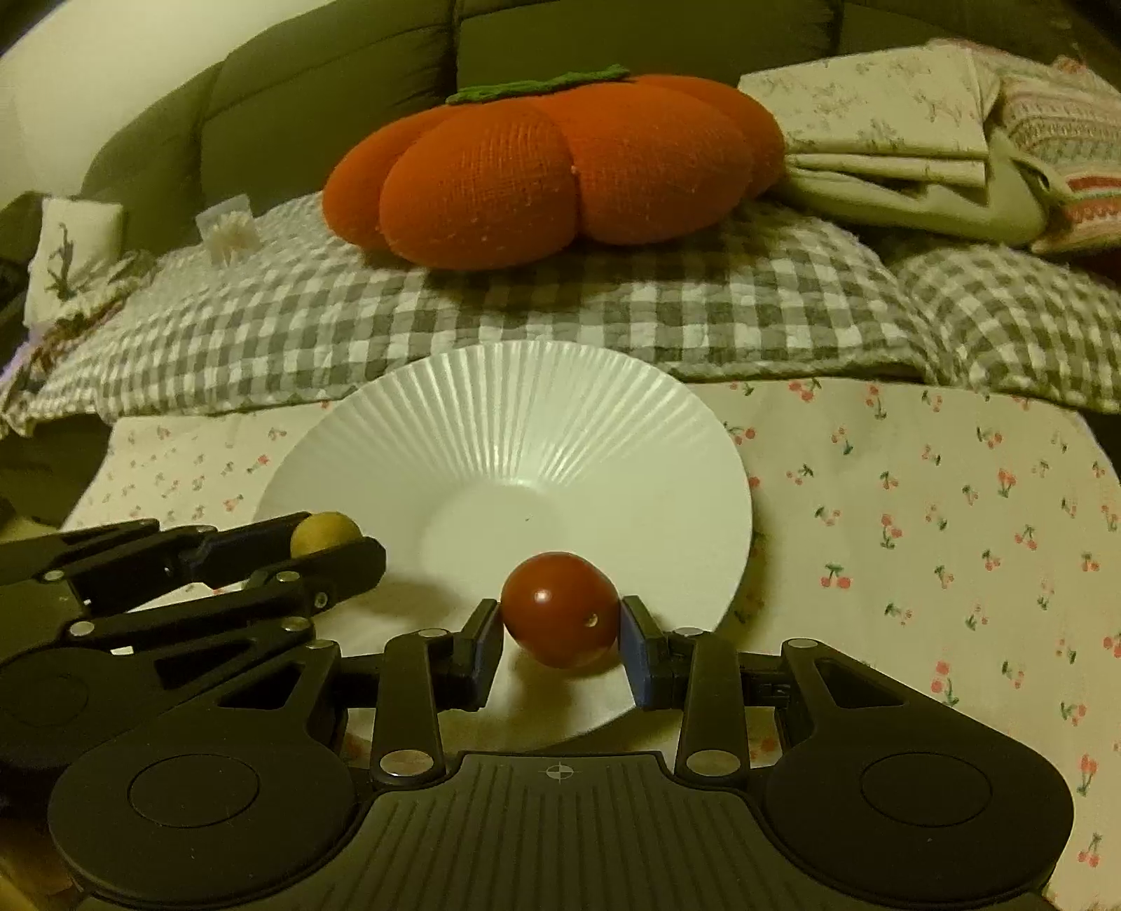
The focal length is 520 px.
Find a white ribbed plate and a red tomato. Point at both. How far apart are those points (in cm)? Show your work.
White ribbed plate: pixel (476, 460), depth ≈ 25.4 cm
Red tomato: pixel (558, 602), depth ≈ 12.7 cm
Offset in the image plane ≈ 5.8 cm
Depth offset = 25.4 − 12.7 = 12.7 cm
Distance = √(offset in the image plane² + depth offset²) = √(5.8² + 12.7²) = 14.0 cm
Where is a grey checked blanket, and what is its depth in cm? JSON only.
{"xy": [776, 292], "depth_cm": 28.1}
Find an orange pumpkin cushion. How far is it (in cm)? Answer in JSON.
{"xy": [644, 159], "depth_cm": 24.5}
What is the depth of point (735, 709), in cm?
7.0
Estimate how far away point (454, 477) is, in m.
0.25
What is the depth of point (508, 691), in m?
0.16
